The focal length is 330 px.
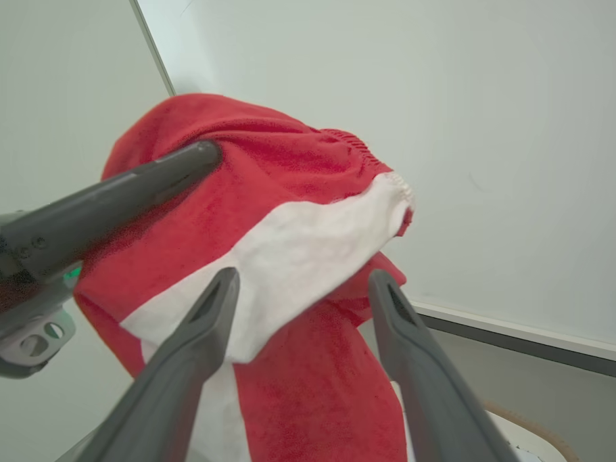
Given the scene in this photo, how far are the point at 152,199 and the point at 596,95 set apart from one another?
1.740 feet

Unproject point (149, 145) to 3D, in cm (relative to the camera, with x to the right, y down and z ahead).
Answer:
(-6.4, -3.5, 13.6)

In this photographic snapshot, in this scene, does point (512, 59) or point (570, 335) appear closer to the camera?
point (512, 59)

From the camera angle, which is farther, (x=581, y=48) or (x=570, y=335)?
(x=570, y=335)

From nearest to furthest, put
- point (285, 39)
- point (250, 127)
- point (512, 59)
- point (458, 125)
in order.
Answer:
point (250, 127)
point (512, 59)
point (458, 125)
point (285, 39)

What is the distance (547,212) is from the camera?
51.0 cm

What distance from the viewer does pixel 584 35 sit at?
390 millimetres

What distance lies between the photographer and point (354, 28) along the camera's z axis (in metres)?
0.588

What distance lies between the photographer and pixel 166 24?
88.3 cm

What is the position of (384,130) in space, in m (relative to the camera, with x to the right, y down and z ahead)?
(0.145, -0.190, 0.642)

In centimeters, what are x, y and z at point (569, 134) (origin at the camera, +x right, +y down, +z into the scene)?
(35.5, -13.2, 44.5)

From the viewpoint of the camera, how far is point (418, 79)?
1.816 ft

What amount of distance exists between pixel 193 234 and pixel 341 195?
0.056 m

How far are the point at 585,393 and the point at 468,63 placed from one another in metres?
0.583

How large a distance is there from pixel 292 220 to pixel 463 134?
52.3 cm

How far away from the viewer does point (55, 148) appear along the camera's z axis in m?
0.615

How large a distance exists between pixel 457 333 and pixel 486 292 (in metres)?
0.150

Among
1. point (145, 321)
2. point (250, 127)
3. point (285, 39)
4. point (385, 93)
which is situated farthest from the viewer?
point (285, 39)

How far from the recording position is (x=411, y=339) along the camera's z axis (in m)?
0.077

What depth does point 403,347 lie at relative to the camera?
0.076m

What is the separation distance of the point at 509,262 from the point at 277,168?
1.970 feet

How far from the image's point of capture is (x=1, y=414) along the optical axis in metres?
0.540
